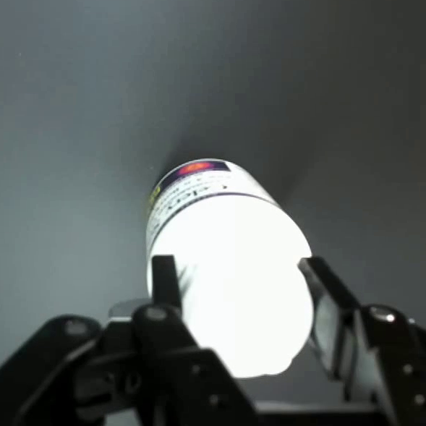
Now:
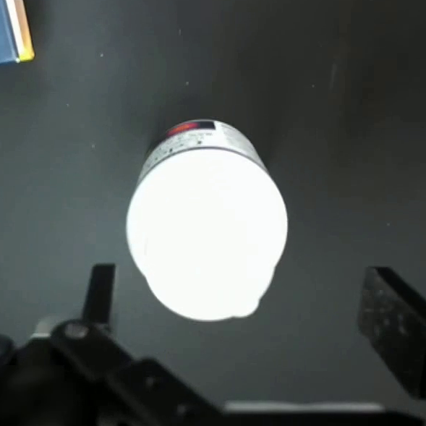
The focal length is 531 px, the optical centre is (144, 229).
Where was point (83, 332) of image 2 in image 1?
on the gripper
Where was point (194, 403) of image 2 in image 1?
on the gripper
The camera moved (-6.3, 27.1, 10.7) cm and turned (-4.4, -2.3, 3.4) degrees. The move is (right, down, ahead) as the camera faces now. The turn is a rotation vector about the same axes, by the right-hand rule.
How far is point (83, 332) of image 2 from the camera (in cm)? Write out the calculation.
Match in image 1: it moves with the camera, so can't triangulate
Estimated depth ~ 11.7 cm
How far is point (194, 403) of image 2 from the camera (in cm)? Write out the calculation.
Match in image 1: it moves with the camera, so can't triangulate
Estimated depth ~ 8.8 cm
